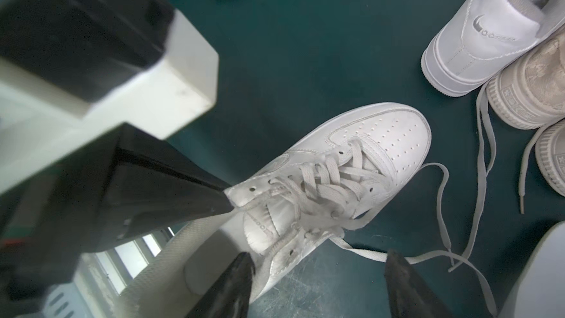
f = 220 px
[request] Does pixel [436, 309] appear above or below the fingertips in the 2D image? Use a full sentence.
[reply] Pixel [436, 309] appears below the fingertips in the 2D image.
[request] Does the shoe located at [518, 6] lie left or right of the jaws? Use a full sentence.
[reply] The shoe located at [518, 6] is positioned to the gripper's right.
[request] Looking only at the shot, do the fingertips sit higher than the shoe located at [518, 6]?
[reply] No.
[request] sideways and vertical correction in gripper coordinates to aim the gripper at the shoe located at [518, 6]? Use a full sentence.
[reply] The sideways and vertical offset from the gripper's axis to the shoe located at [518, 6] is 155 millimetres to the right and 102 millimetres up.
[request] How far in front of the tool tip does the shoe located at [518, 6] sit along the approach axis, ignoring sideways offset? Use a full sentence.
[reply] The fingertips would come level with the shoe located at [518, 6] after a forward move of 129 millimetres.
